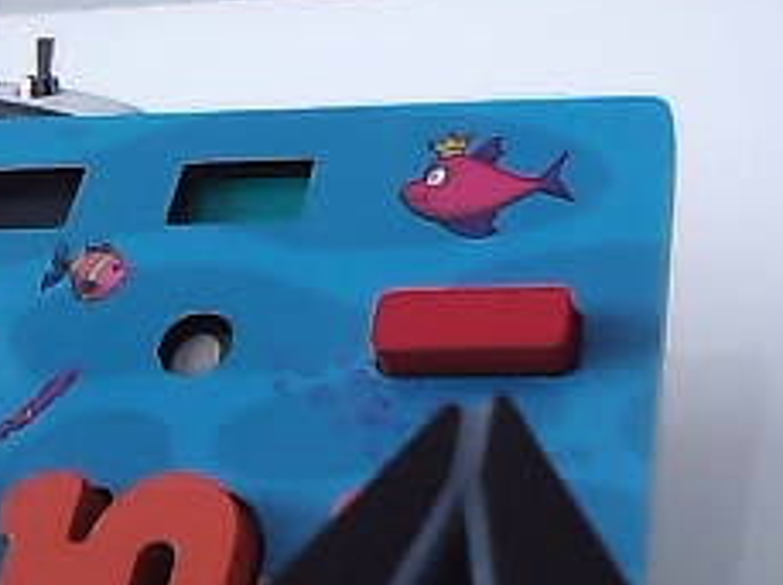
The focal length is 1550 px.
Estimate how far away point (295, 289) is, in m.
0.264
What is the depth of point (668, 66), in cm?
47.4
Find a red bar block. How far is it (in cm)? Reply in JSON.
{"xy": [473, 333], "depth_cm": 24.3}
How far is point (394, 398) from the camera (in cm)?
24.6
